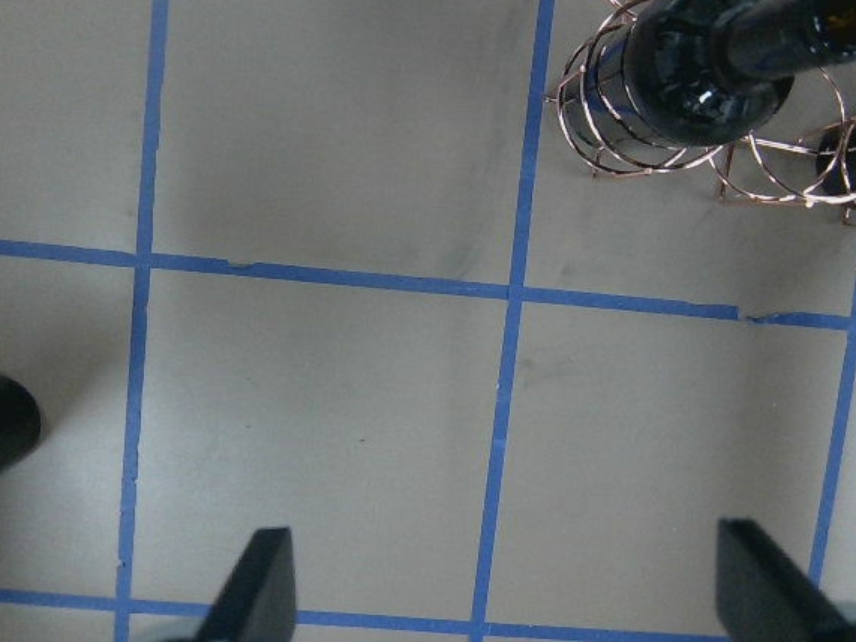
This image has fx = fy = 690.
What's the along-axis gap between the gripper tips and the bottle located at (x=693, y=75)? 4.8 inches
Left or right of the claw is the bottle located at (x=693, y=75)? Right
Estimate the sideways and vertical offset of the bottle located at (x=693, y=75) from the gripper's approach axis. Right 3.3 inches / up 5.1 inches
